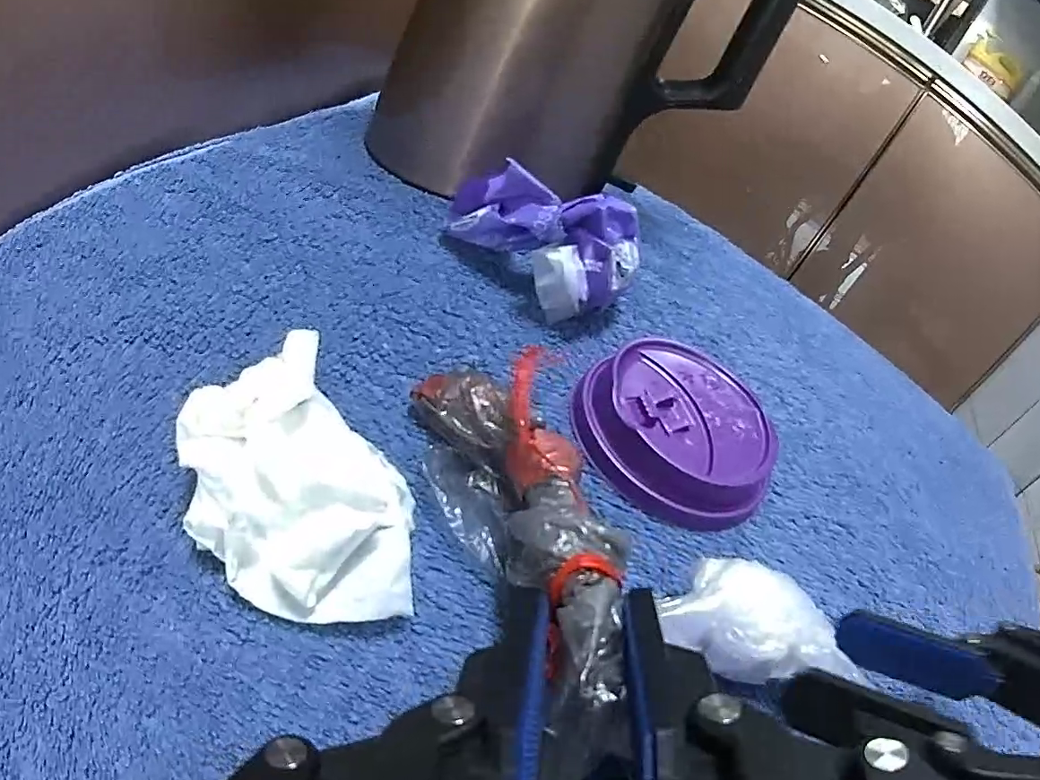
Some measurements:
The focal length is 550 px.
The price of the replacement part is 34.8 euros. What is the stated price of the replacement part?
34.8 euros
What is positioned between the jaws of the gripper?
A crumpled, transparent plastic wrapper with red parts
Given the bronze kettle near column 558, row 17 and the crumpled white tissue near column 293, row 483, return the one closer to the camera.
the crumpled white tissue
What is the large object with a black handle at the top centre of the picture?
A brown metallic jug or kettle
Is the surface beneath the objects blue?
Yes, the surface beneath the objects is blue.
